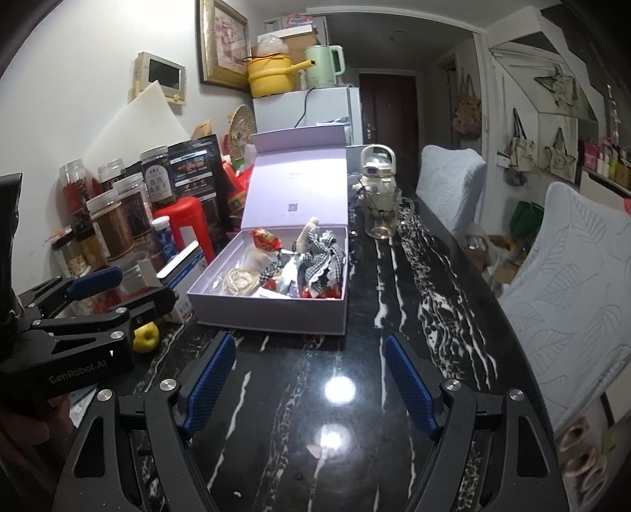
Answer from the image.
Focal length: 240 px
Which lies at the greater depth: the point at (368, 130) or the point at (487, 204)? Answer in JSON. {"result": "point at (368, 130)"}
Give me the depth of the point at (448, 272). [inches] Answer in JSON. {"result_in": 15.5}
Which object lies further away from the lens, the point at (391, 293) or the point at (435, 361)? Answer in JSON. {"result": "point at (391, 293)"}
Estimate the distance between the camera and the point at (338, 223). [inches] Answer in JSON. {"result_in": 17.9}
Give me the depth of the point at (485, 221). [inches] Answer in JSON. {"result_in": 65.4}
